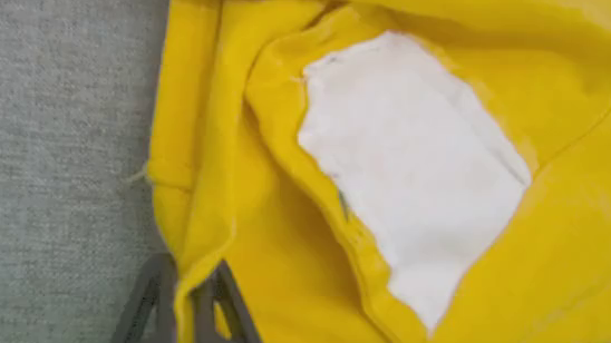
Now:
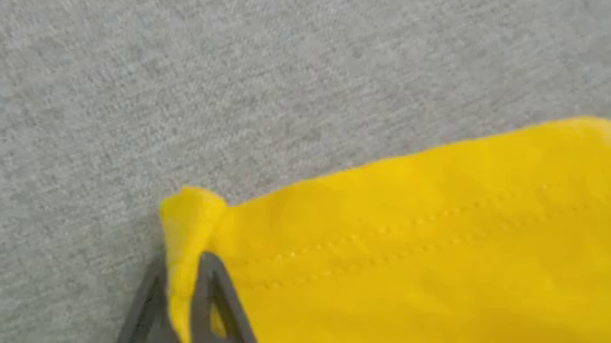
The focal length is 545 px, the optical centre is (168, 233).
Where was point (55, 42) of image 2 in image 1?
out of view
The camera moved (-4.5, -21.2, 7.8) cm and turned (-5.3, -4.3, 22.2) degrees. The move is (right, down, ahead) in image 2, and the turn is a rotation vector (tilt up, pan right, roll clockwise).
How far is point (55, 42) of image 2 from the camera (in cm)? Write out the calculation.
Same point in image 1: out of view, so can't triangulate
Estimated depth ≈ 10.6 cm
